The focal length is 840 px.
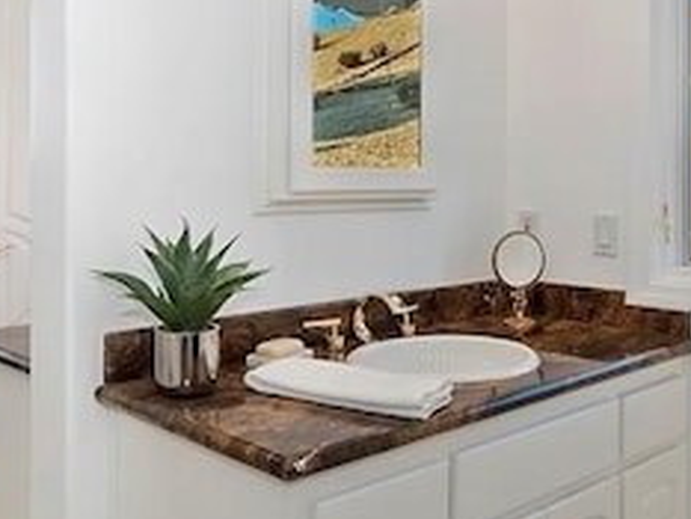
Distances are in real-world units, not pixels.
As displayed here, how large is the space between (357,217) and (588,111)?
753mm

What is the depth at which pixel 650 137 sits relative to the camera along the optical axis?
2.26 meters

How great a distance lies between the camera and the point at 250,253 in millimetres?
1899

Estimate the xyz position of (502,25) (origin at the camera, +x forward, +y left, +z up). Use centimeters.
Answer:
(249, -47, 71)

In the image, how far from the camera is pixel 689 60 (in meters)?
2.25

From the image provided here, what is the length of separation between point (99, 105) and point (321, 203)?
0.62m

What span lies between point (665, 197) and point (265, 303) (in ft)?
3.67

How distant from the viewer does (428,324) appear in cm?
233

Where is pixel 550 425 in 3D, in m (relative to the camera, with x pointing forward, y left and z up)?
(1.75, -0.40, -0.32)

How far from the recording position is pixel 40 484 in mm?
1709

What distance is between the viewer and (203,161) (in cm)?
178

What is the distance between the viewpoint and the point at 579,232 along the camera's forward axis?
2.42 meters

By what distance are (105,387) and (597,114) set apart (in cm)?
151

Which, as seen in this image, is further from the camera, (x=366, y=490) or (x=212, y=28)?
(x=212, y=28)

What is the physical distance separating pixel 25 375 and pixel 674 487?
158 centimetres

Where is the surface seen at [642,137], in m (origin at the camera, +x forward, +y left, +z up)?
(2.26, -0.78, 0.33)

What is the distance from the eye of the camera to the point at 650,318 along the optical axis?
2297 millimetres

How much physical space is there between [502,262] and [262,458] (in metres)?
1.31

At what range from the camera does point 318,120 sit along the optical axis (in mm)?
1997
